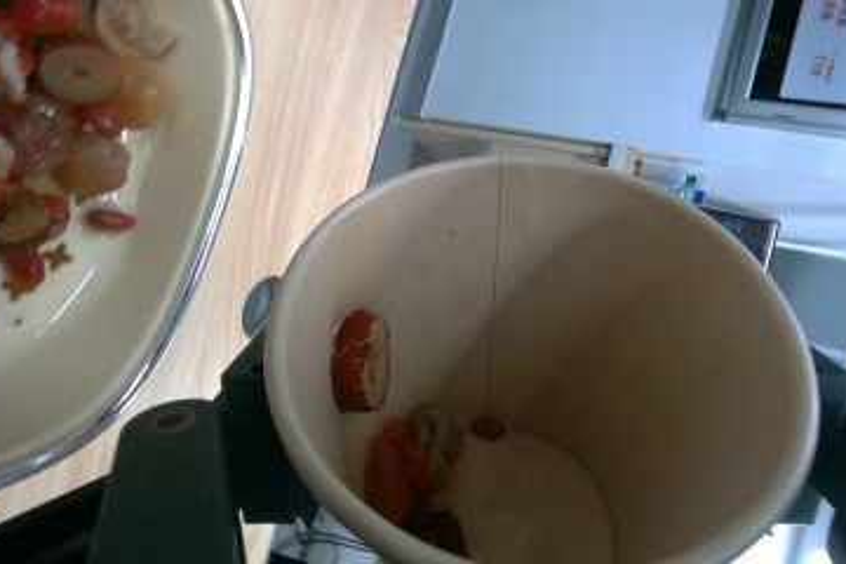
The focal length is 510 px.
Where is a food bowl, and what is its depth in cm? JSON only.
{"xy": [593, 325], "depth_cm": 12.0}
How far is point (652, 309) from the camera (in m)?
0.100
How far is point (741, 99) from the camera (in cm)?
130.1
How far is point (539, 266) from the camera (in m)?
0.117
